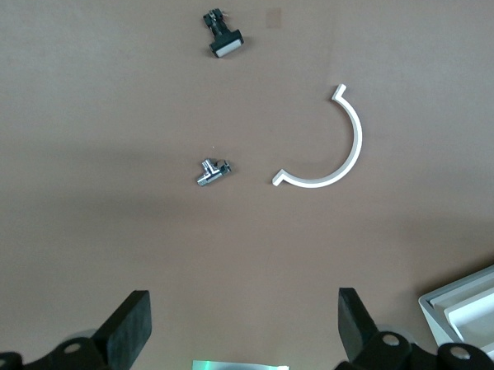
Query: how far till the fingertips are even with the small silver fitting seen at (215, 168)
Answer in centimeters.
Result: 36.6 centimeters ahead.
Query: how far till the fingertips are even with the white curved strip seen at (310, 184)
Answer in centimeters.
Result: 37.4 centimeters ahead.
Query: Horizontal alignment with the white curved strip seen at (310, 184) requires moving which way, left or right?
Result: Right, I think.
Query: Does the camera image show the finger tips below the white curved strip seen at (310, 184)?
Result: Yes.
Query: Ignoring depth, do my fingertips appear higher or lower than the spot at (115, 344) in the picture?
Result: The fingertips are higher in the picture.
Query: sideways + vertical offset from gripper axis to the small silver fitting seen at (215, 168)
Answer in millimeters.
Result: Move the gripper 74 millimeters to the left and 42 millimeters up.
